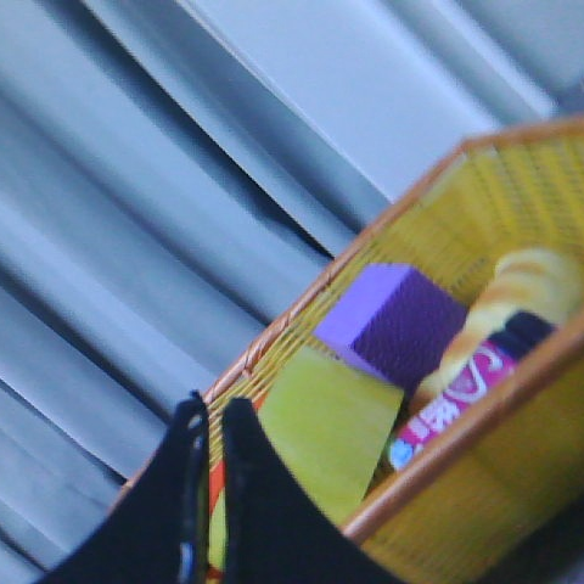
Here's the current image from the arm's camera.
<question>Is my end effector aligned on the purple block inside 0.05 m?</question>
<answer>no</answer>
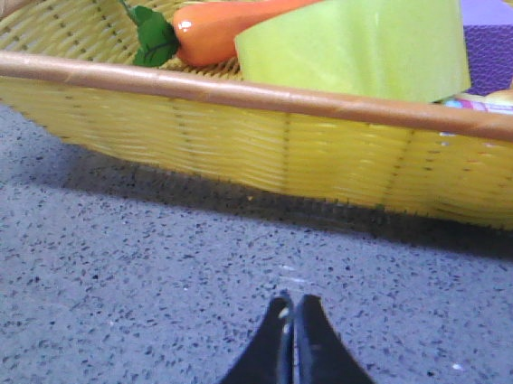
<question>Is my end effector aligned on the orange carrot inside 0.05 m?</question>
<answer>no</answer>
